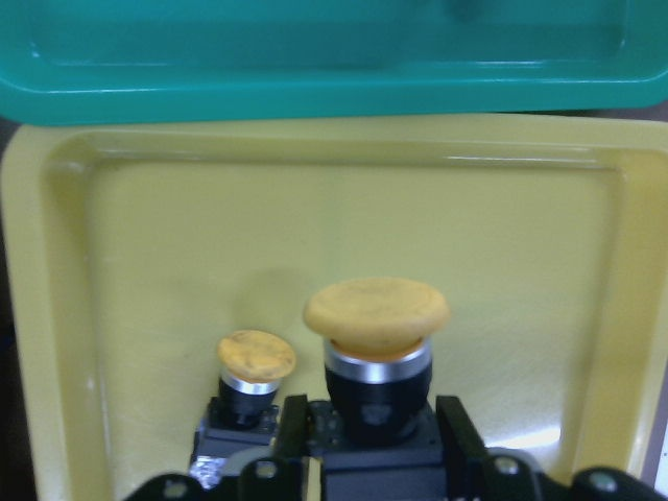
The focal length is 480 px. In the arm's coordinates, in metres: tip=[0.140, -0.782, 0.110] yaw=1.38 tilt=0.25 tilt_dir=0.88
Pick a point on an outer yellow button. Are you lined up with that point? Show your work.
Outer yellow button: at (377, 317)
Spot straight below the gripper: (372, 428)
Error right in the image ~ -0.003 m
Error up in the image ~ 0.044 m
Image right, in the arm's axes = (cos(yaw), sin(yaw)) = (cos(1.38), sin(1.38)) = (0.190, 0.982)
Image up, in the arm's axes = (-sin(yaw), cos(yaw)) = (-0.982, 0.190)
Move = error right * image right + error up * image up = -0.003 * (0.190, 0.982) + 0.044 * (-0.982, 0.190) = (-0.044, 0.005) m
Target = tip + move = (0.140, -0.782) + (-0.044, 0.005) = (0.096, -0.777) m
Distance to move = sqrt((-0.044)**2 + 0.005**2) = 0.044 m
Lined up (within 0.02 m)? 0.044 >= 0.02, so no
